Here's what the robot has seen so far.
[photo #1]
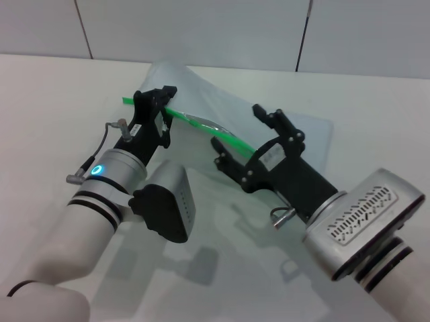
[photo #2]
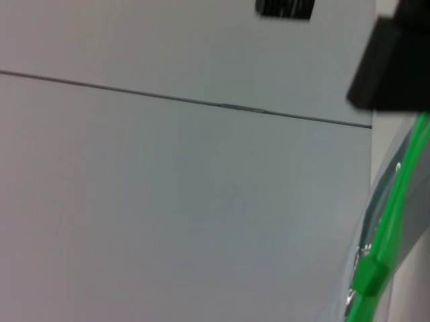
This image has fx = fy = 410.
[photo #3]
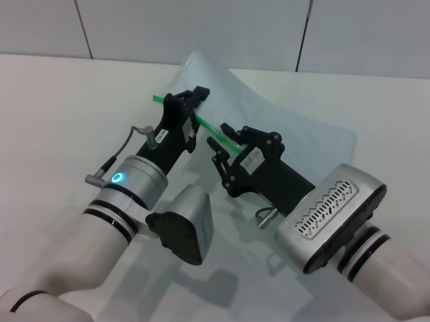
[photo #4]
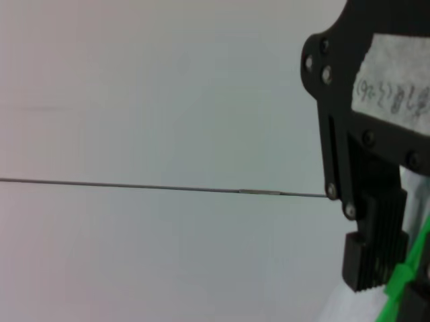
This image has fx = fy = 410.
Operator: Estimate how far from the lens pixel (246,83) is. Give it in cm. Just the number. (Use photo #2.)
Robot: 42.9
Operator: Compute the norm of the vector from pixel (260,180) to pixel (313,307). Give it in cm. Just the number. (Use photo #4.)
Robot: 14.4
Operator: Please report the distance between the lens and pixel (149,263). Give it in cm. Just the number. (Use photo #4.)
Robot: 45.9
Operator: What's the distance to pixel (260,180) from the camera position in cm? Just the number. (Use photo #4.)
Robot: 45.2
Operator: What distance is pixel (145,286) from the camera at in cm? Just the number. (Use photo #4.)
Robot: 45.9
